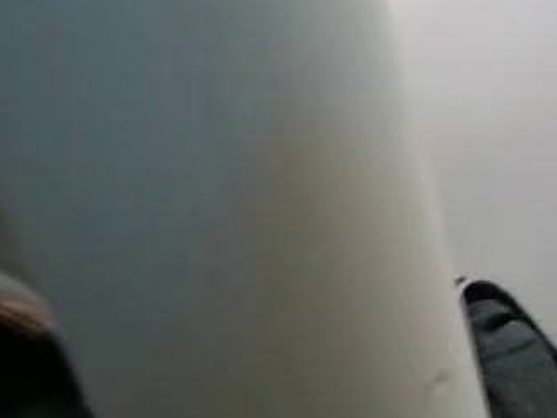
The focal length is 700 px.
Estimate the camera's range to the point at (207, 55). Give it in m. Answer: Approximately 0.055 m
Estimate the camera's range to the point at (287, 76). Give it in m. Answer: Approximately 0.058 m
Estimate the camera's range to the point at (181, 121). Give it in m. Answer: Approximately 0.055 m
Estimate the camera's range to the point at (258, 83). Give it in m. Answer: Approximately 0.056 m
Estimate the camera's range to the point at (418, 389). Give it in m. Answer: Approximately 0.053 m
Estimate the camera's range to the point at (214, 145). Give it in m. Answer: Approximately 0.055 m
how far is the point at (258, 83) from the point at (207, 55) in real life
Give it in m. Answer: Approximately 0.005 m
Tell me how far it is between the point at (287, 76) and the point at (181, 121). Give it in m. Answer: Approximately 0.010 m
